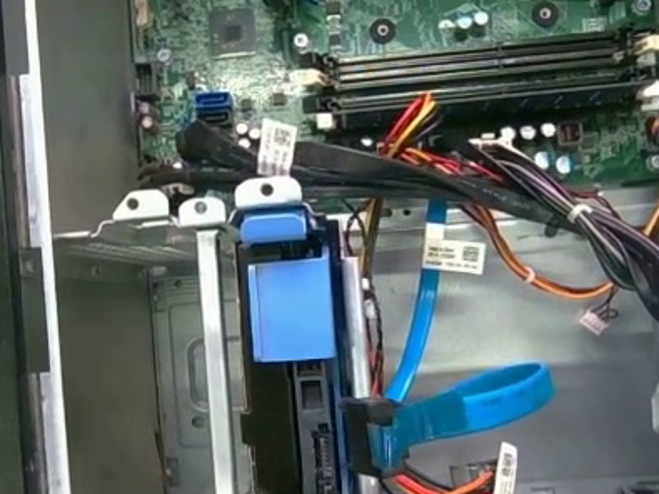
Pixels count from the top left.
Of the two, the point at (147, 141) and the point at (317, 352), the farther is the point at (147, 141).
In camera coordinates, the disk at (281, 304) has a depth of 17.2cm.
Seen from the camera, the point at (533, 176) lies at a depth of 25.3cm.
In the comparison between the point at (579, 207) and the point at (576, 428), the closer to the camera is the point at (579, 207).
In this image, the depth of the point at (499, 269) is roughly 32.6cm.
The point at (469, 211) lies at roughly 27.1cm from the camera.
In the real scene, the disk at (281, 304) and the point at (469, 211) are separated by 12.4cm, point to point.
